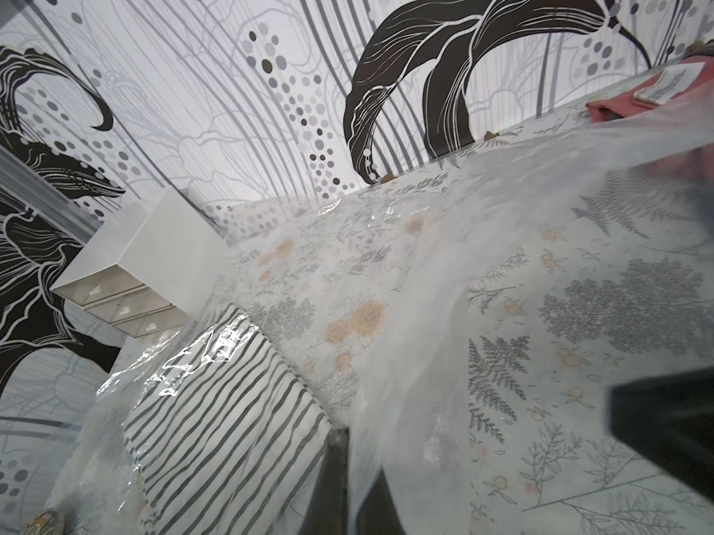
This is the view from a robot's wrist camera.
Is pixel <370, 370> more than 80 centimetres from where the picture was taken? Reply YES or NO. NO
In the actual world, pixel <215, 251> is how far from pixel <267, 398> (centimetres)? 31.2 centimetres
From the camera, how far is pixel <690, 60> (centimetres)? 36.3 centimetres
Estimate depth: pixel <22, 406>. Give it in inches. 17.2 inches
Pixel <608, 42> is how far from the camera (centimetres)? 42.5 centimetres
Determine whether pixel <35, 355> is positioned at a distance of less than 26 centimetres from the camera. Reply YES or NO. NO
